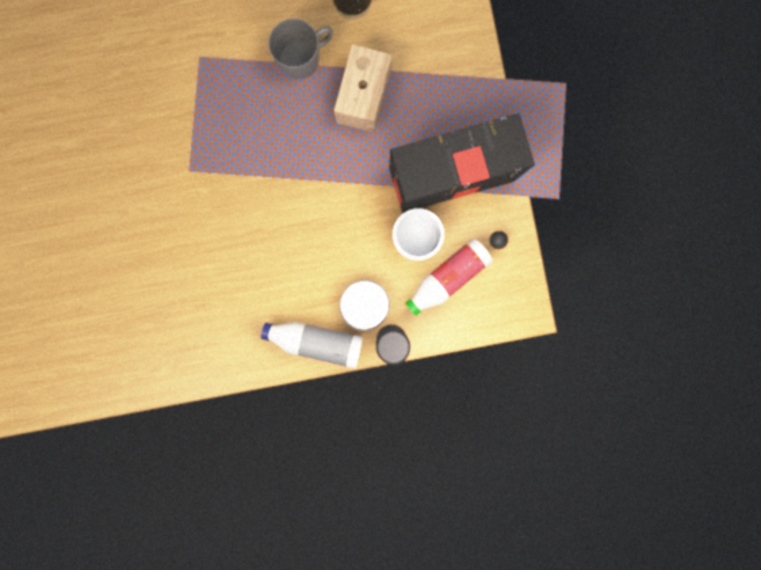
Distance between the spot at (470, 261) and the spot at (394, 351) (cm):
20.4 centimeters
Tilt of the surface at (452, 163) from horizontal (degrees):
0 degrees
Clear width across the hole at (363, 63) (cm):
2.4 centimeters
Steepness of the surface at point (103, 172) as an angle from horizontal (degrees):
0 degrees
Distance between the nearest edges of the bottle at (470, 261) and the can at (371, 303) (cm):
2.5 centimeters
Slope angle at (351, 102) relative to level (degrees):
0 degrees
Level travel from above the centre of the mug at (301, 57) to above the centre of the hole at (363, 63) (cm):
11.9 centimeters
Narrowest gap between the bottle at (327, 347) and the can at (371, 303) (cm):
1.1 centimeters
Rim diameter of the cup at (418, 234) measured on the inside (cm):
7.5 centimeters
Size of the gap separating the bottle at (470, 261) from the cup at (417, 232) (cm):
2.2 centimeters
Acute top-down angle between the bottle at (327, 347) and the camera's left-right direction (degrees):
13 degrees
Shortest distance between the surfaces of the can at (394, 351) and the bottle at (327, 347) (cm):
2.3 centimeters
